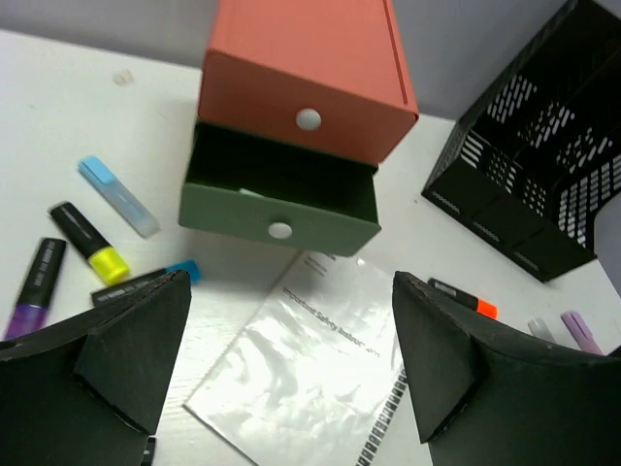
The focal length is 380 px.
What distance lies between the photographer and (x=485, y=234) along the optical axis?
0.614 metres

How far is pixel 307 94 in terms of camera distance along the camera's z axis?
12.39 inches

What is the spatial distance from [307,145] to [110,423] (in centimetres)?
30.7

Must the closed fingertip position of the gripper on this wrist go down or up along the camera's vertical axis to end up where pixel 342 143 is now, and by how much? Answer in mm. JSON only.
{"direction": "up", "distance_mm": 105}

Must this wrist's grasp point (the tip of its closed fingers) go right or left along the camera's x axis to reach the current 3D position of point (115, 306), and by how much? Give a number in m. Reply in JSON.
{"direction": "left", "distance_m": 0.046}

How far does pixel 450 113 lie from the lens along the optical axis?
762mm

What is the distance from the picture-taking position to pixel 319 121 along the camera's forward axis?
33.2 cm

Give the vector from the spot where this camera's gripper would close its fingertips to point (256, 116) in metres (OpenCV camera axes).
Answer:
(-0.035, -0.122, 0.184)

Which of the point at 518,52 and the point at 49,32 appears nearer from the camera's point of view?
the point at 49,32

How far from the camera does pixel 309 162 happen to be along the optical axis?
0.440m

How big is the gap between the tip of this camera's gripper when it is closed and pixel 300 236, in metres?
0.222

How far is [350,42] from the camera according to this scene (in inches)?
14.03

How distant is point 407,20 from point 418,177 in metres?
0.243

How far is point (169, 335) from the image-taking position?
0.128 metres

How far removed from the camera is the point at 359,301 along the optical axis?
466mm

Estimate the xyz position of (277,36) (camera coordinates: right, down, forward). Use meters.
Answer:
(-0.021, -0.169, 0.319)

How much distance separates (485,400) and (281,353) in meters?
0.352

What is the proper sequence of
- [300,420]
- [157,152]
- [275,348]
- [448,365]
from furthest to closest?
[157,152] → [275,348] → [300,420] → [448,365]

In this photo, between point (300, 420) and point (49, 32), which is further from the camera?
point (49, 32)

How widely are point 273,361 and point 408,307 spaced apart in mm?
302

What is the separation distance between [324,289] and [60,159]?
1.124 ft

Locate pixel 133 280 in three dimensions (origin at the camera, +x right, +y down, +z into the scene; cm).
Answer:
(-17.2, 4.4, 38.5)

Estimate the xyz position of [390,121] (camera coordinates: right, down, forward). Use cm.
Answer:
(7.8, -10.2, 33.9)

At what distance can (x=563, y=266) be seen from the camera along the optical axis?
581mm

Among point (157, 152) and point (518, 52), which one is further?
point (518, 52)

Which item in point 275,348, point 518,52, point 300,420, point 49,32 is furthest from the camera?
point 518,52

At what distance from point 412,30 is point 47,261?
59.8cm
